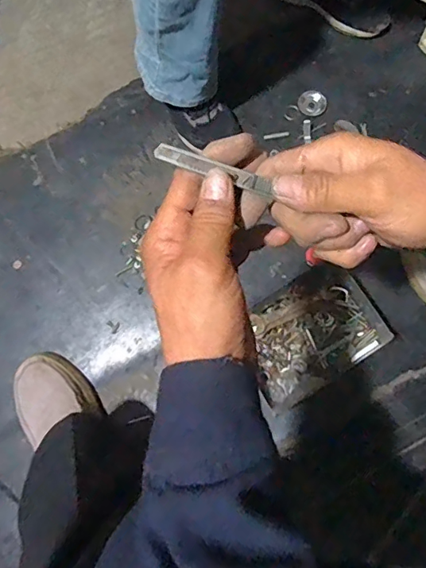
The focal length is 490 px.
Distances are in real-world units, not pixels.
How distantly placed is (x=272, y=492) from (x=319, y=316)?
0.220 m

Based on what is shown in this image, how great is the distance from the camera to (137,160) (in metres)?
0.754

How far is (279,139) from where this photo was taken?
0.756 meters

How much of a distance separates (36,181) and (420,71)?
2.134 feet

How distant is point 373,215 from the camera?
256mm

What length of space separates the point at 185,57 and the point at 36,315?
0.417 meters

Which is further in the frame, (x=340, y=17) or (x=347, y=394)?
(x=340, y=17)

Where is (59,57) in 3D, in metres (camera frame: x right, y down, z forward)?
(-0.267, -0.392, 0.794)

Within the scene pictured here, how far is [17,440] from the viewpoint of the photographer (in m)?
0.684

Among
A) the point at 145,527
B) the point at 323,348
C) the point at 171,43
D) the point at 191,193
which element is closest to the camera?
the point at 145,527

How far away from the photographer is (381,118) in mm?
757

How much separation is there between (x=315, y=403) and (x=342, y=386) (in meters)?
0.045

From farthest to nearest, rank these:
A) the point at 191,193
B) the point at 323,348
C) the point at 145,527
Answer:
the point at 323,348, the point at 191,193, the point at 145,527

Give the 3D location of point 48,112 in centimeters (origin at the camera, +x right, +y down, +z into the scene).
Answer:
(-27.2, -28.5, 77.4)

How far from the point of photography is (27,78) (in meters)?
0.785

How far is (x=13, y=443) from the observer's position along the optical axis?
2.242 ft

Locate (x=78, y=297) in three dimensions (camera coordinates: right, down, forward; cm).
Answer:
(-19.4, 1.5, 71.8)

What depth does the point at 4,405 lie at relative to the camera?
2.284 feet

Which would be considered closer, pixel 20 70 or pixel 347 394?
pixel 347 394

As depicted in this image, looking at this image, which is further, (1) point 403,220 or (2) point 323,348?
(2) point 323,348

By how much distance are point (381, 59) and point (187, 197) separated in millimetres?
653

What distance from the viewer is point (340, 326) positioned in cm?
67.4

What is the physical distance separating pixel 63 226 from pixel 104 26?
1.222 ft
